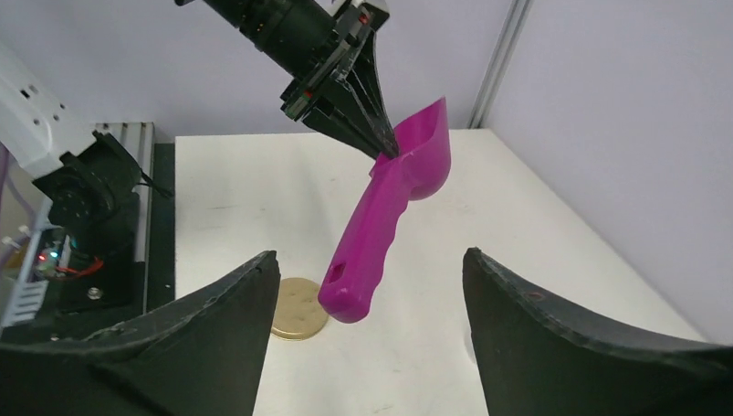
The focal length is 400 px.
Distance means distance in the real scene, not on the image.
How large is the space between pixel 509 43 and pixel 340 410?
0.81 m

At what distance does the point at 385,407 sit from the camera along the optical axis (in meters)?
0.41

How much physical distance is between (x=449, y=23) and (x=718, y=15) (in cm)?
43.9

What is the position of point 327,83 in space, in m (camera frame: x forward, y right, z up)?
(0.291, -0.029, 0.091)

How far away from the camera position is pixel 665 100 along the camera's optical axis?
1.923 ft

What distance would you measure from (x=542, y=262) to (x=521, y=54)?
478mm

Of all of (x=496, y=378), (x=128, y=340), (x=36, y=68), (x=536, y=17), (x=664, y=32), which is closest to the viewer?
(x=128, y=340)

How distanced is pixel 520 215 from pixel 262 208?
0.46 metres

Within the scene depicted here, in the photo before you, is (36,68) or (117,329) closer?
(117,329)

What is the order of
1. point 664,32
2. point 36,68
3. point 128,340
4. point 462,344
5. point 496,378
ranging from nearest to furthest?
point 128,340, point 496,378, point 462,344, point 664,32, point 36,68

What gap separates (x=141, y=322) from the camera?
0.276 feet

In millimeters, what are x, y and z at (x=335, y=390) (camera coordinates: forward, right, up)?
(417, -33, -195)

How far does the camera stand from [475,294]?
0.13 metres

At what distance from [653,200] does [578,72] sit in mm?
269

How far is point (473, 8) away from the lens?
2.649 feet

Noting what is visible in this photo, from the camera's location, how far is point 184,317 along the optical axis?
8.5 cm

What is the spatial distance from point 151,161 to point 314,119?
46.9 centimetres

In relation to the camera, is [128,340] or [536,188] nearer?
[128,340]

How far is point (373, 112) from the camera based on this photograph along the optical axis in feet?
1.07

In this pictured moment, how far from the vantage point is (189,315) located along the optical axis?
0.282 ft

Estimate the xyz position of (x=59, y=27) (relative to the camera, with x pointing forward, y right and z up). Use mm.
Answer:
(603, -463, 272)

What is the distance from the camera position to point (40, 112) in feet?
1.26

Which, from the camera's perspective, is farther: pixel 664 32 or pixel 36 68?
pixel 36 68
